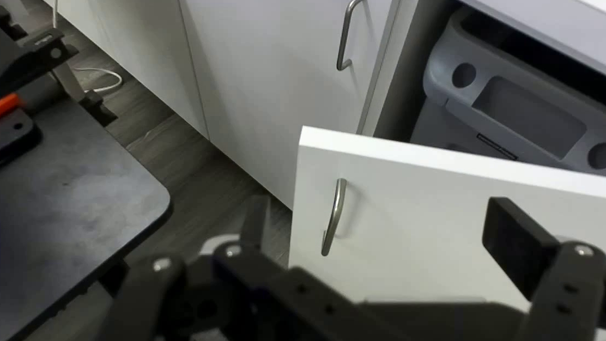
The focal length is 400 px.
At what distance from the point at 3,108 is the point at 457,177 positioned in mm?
403

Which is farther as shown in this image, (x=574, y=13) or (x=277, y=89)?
(x=277, y=89)

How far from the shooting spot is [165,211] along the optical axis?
0.353 metres

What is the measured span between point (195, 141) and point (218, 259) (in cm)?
116.5

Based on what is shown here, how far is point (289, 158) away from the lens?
0.909m

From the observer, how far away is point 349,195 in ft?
1.110

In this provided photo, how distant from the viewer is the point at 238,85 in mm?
852

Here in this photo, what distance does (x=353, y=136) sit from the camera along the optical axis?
30.5 centimetres

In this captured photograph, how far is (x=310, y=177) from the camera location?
328 millimetres

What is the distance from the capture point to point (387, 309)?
92 mm

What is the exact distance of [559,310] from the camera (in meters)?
0.085

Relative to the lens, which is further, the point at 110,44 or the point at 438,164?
the point at 110,44

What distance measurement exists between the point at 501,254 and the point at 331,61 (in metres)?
0.488

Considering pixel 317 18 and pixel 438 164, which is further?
pixel 317 18

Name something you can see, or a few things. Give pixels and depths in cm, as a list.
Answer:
- clamp (19, 71): 36.9 cm
- grey bin (521, 109): 49.6 cm
- dark platform (74, 201): 34.9 cm

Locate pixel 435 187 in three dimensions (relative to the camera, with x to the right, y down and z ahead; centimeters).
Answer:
(10.4, 1.3, 31.4)

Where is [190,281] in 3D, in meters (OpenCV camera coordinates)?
(-0.031, 0.031, 0.111)

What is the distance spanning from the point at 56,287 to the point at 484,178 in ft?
1.107
